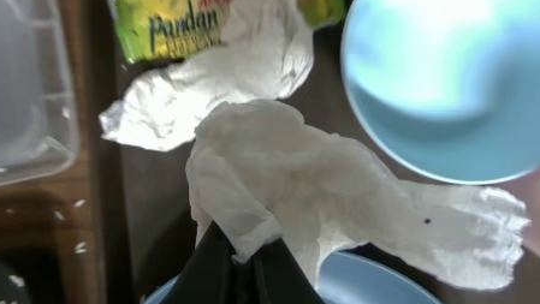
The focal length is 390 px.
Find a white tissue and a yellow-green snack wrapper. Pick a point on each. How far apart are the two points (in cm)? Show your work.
White tissue: at (256, 67), depth ≈ 21.1 cm
Yellow-green snack wrapper: at (168, 9), depth ≈ 22.6 cm
Difference across the image ≈ 6.1 cm
Depth difference = 22.6 − 21.1 = 1.5 cm
Total distance = √(difference across the image² + depth difference²) = √(6.1² + 1.5²) = 6.3 cm
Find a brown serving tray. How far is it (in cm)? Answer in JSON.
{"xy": [147, 225], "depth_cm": 23.4}
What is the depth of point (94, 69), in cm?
23.8
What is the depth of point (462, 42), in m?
0.226
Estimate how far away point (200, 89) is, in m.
0.213
